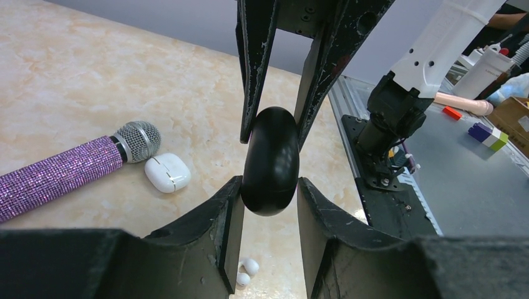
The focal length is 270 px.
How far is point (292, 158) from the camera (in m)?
0.119
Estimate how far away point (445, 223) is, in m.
0.438
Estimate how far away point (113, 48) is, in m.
0.512
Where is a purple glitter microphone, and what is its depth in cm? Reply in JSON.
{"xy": [41, 182], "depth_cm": 25.3}
